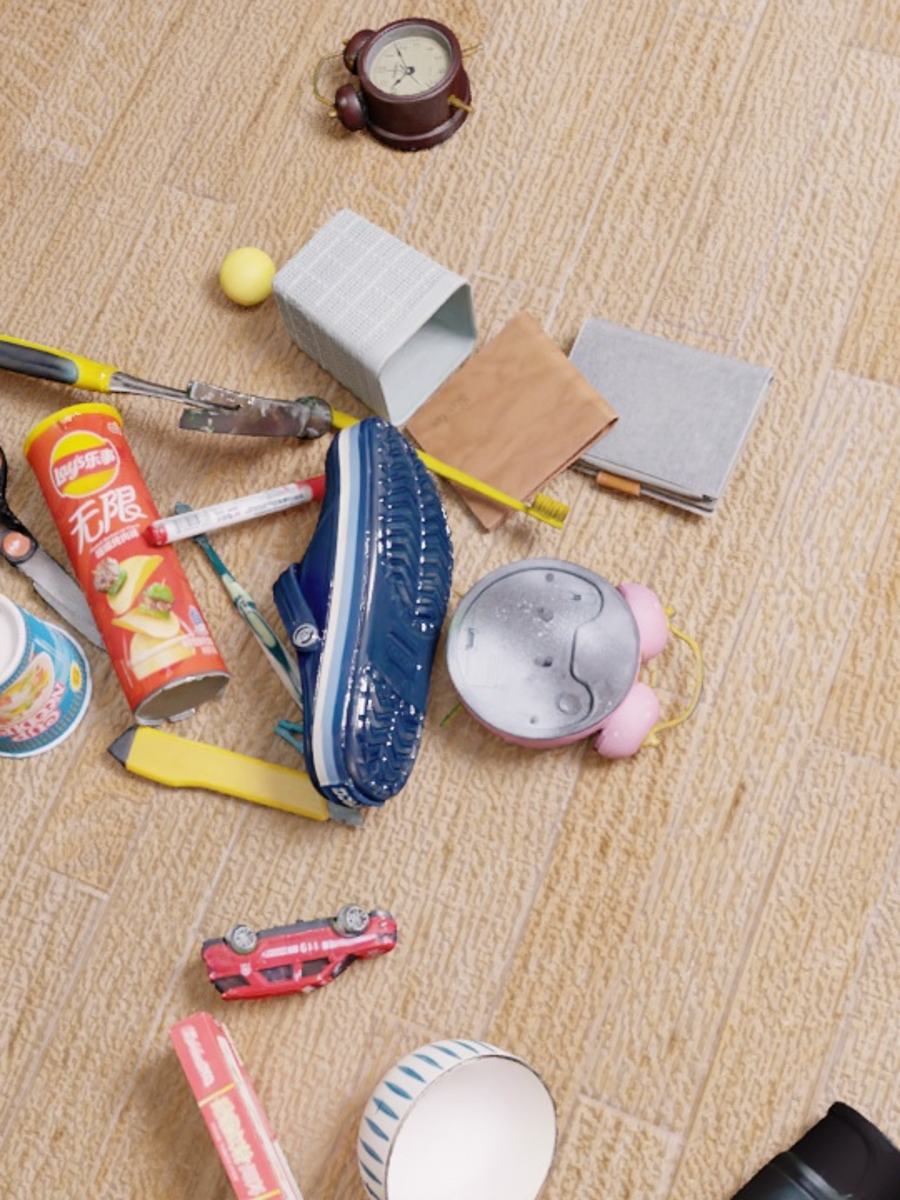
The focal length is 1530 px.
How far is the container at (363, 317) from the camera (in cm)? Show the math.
Edge pixels: (306, 242), (453, 371)
Real size parallel to the image plane ≈ 13.3 cm
Apparent size = √((453 - 306)² + (371 - 242)²) = 196 px
Distance = focal length × real size / apparent size = 1530 × 13.3 / 196 = 103.8 cm
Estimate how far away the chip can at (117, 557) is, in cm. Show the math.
Edge pixels: (58, 411), (188, 714)
Real size parallel to the image plane ≈ 21.9 cm
Apparent size = √((188 - 58)² + (714 - 411)²) = 330 px
Distance = focal length × real size / apparent size = 1530 × 21.9 / 330 = 101.5 cm
